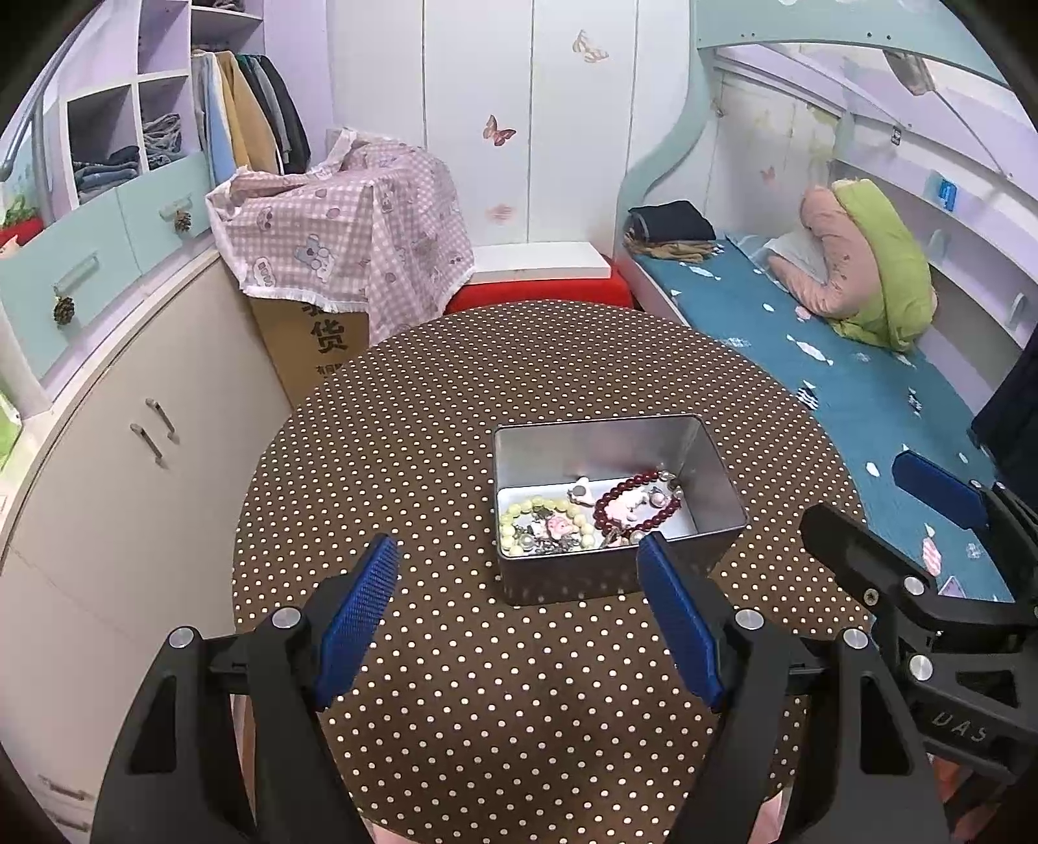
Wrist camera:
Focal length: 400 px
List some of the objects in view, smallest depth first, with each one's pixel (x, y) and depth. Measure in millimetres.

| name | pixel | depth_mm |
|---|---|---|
| dark red bead bracelet | [602, 522] | 276 |
| metal rectangular box | [545, 460] | 283 |
| pink checkered cloth | [376, 228] | 774 |
| cardboard box | [305, 344] | 1010 |
| folded dark clothes | [677, 221] | 1305 |
| white flat box | [557, 260] | 1426 |

